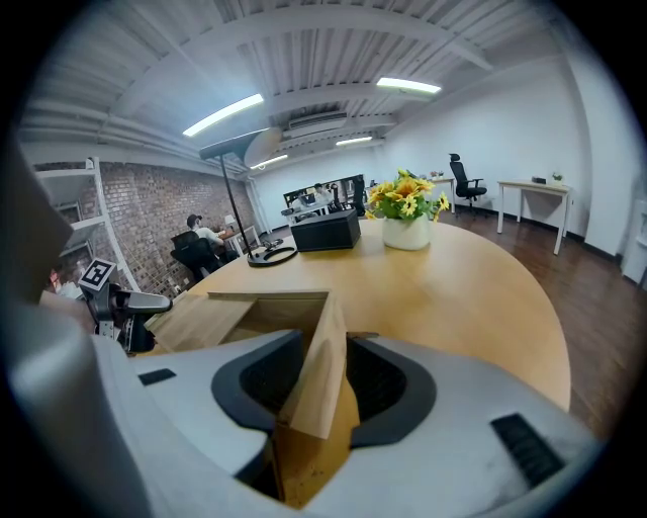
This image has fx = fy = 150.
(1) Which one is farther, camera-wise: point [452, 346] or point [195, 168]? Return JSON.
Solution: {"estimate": "point [195, 168]"}
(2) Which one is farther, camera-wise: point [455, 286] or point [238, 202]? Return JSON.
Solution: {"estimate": "point [238, 202]"}
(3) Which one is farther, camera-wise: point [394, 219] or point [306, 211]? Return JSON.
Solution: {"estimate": "point [306, 211]"}
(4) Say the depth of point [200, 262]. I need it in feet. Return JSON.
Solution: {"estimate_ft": 5.3}
